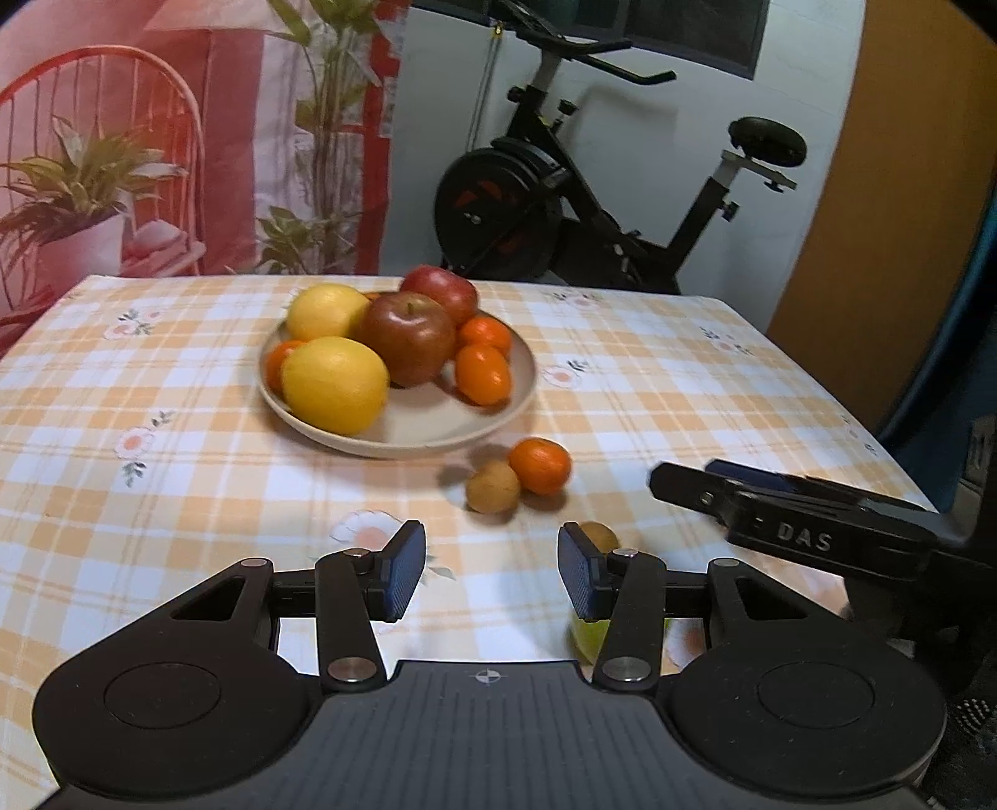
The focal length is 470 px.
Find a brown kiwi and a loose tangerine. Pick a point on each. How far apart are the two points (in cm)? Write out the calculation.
Brown kiwi: at (492, 487), depth ≈ 24.0 cm
Loose tangerine: at (541, 464), depth ≈ 24.9 cm
Difference in the image plane ≈ 2.8 cm
Depth difference = 24.9 − 24.0 = 0.9 cm
Straight-line distance = √(difference in the image plane² + depth difference²) = √(2.8² + 0.9²) = 2.9 cm
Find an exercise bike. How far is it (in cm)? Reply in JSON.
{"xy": [561, 206], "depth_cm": 124.4}
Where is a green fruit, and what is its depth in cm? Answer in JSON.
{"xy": [586, 635], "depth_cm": 18.0}
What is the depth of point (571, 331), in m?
0.439
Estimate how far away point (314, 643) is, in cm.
17.7
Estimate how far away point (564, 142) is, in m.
1.368
